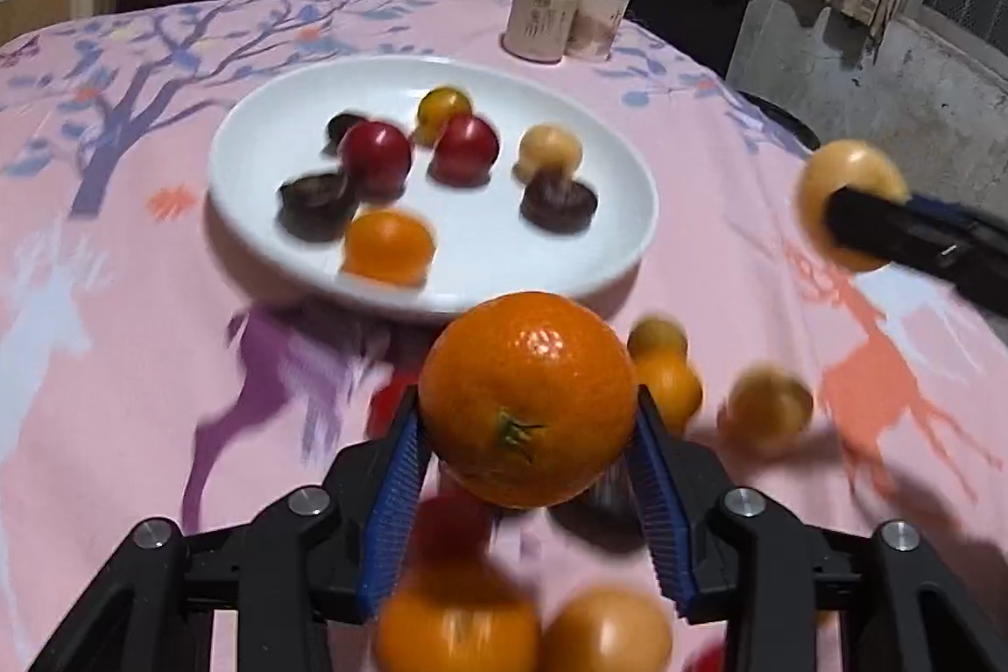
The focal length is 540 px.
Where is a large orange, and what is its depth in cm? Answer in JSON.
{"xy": [525, 384], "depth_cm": 9.2}
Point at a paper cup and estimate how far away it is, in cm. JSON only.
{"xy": [602, 3], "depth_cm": 51.5}
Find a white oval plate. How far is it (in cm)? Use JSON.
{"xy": [490, 253], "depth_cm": 27.9}
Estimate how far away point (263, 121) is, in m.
0.292
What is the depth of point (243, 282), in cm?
22.9
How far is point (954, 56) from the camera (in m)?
1.033
